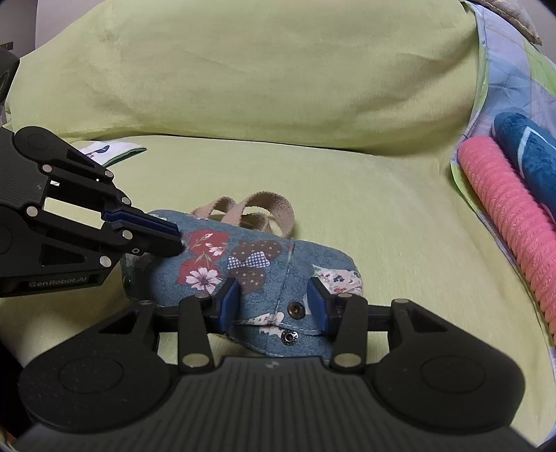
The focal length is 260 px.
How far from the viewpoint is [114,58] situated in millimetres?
481

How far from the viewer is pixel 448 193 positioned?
1.393ft

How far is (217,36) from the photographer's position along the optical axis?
1.407ft

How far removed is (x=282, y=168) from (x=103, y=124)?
1.844 feet

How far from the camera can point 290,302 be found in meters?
0.14

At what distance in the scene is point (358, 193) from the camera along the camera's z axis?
0.36 m

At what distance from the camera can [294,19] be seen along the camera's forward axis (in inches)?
15.17

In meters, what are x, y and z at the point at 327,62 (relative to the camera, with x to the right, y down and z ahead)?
(0.100, -0.310, 0.416)

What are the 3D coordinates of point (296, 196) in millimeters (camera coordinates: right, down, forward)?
(29, -40, 347)

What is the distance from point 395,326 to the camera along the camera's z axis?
7.6cm

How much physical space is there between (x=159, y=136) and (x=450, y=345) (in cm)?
67.0

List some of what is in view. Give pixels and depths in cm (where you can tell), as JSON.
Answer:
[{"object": "white printed cloth", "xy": [108, 151], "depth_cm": 45.4}, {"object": "green sofa seat", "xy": [382, 226], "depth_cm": 29.8}, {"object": "blue patchwork shopping bag", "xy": [242, 257], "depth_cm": 15.7}, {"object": "pink knit", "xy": [503, 215]}]

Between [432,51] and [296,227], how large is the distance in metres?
0.43

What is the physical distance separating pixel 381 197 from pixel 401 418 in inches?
14.04

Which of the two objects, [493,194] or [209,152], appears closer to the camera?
[493,194]

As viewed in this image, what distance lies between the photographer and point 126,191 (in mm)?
335

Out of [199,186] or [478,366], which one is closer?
[478,366]

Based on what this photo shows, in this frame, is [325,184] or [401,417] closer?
[401,417]
